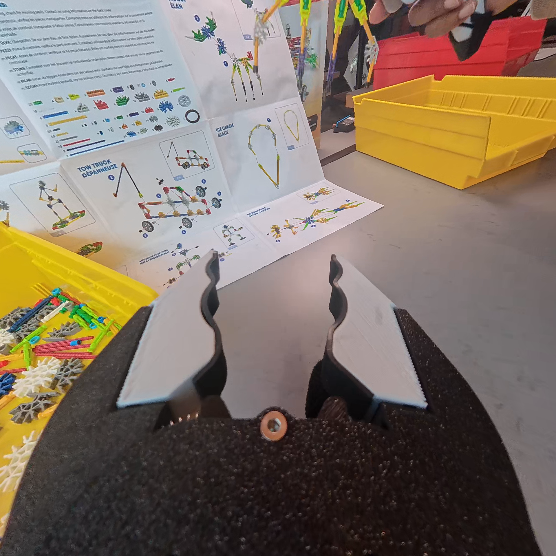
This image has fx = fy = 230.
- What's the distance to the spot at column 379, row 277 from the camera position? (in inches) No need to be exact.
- About 11 inches.
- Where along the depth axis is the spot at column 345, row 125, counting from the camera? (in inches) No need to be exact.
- About 25 inches.
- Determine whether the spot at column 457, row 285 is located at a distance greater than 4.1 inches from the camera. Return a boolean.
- True
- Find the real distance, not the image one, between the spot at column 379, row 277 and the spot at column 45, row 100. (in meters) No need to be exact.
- About 0.41 meters.
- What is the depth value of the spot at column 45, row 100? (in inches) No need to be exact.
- About 10 inches.
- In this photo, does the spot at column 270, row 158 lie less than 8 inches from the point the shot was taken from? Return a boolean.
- False
